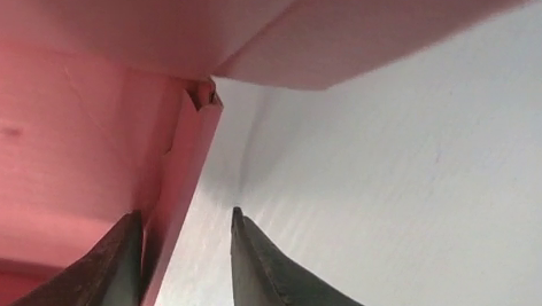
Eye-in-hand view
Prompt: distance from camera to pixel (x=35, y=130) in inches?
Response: 5.1 inches

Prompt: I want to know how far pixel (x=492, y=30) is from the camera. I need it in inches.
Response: 6.1 inches

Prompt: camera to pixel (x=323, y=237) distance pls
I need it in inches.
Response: 6.9 inches

